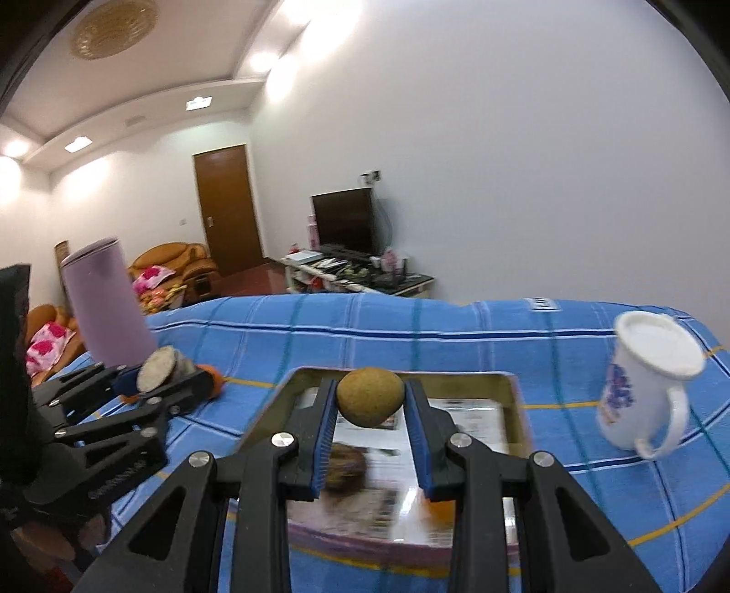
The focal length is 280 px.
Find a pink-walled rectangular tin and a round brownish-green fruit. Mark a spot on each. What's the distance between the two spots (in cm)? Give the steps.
Pink-walled rectangular tin: pixel (365, 543), depth ≈ 10.5 cm
Round brownish-green fruit: pixel (371, 396), depth ≈ 10.4 cm
Offset across the image ≈ 8.3 cm
Depth offset = 10.5 - 10.4 = 0.1 cm
Straight-line distance = √(offset across the image² + depth offset²) = √(8.3² + 0.1²) = 8.3 cm
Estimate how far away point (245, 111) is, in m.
3.347
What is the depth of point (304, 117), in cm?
214.3
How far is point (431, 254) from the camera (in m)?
1.565
